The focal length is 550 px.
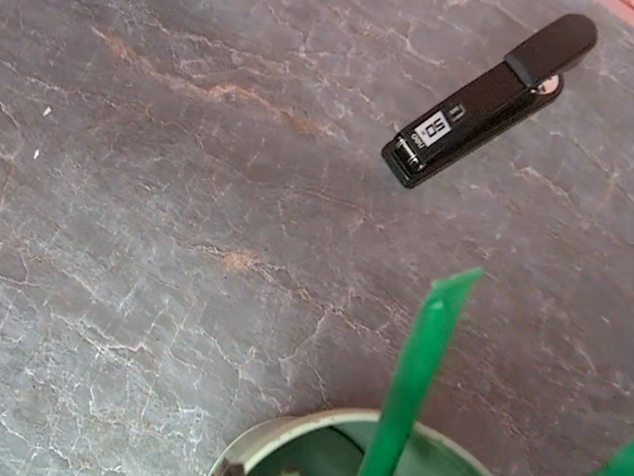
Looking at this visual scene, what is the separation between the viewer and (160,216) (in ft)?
1.099

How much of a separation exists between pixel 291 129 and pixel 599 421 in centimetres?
25.0

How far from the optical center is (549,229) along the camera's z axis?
1.248ft

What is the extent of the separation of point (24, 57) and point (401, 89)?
26.2cm

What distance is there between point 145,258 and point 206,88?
4.65 inches

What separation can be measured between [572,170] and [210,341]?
27.1cm

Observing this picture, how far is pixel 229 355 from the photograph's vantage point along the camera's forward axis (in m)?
0.320

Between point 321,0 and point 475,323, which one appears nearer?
point 475,323

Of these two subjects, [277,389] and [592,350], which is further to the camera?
[592,350]

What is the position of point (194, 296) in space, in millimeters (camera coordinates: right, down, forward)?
(-74, 32, 325)

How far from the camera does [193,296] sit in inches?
12.80

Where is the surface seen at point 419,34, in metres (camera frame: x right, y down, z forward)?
(0.075, -0.143, 0.409)

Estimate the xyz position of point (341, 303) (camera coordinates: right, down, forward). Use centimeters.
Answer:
(1.3, 3.6, 34.0)

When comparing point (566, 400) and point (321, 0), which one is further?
point (321, 0)

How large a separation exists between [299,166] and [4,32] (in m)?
0.220

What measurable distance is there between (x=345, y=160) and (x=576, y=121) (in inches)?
6.96

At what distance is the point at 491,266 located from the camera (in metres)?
0.365

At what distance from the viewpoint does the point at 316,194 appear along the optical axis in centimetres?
35.8

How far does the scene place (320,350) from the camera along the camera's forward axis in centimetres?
33.0

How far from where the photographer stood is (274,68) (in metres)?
0.380

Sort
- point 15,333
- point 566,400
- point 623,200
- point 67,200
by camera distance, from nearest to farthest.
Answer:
1. point 15,333
2. point 67,200
3. point 566,400
4. point 623,200

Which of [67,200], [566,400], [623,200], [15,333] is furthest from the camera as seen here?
[623,200]

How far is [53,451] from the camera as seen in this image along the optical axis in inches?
11.39
